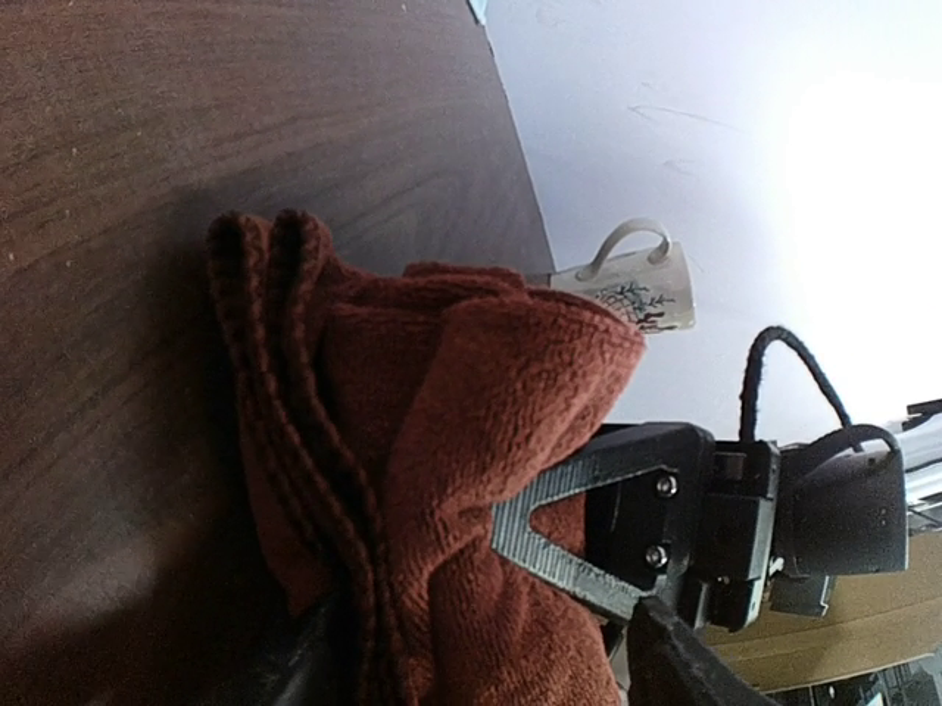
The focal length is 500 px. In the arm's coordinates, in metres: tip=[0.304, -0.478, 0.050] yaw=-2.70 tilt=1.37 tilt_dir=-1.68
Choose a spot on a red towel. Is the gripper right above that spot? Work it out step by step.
Red towel: pixel (409, 397)
Spot straight below the gripper: (488, 624)
Gap right in the picture ≈ -0.029 m
Gap up in the picture ≈ 0.040 m
Picture right, in the arm's axes = (cos(yaw), sin(yaw)) = (cos(-2.70), sin(-2.70)) = (-0.904, -0.427)
Picture up, in the arm's axes = (-sin(yaw), cos(yaw)) = (0.427, -0.904)
Move = gap right × picture right + gap up × picture up = -0.029 × (-0.904, -0.427) + 0.040 × (0.427, -0.904) = (0.043, -0.024) m
Goal = tip + move = (0.304, -0.478) + (0.043, -0.024) = (0.347, -0.502) m
Distance to move = √(0.043² + (-0.024)²) = 0.049 m
Lined up (within 0.02 m)? 0.049 ≥ 0.02, so no
